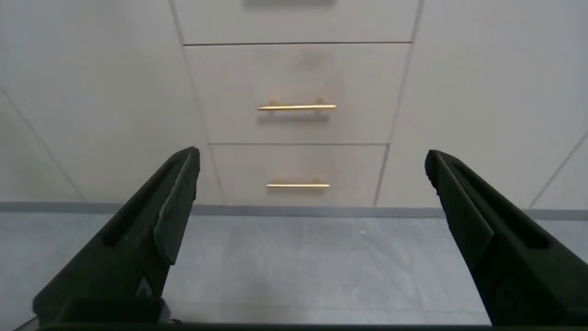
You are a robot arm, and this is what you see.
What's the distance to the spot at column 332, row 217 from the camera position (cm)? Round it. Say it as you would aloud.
Eighty-nine centimetres.

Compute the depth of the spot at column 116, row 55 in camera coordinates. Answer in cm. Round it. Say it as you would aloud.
Fifty-four centimetres.

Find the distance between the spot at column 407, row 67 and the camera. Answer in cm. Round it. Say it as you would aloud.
Fifty-four centimetres.

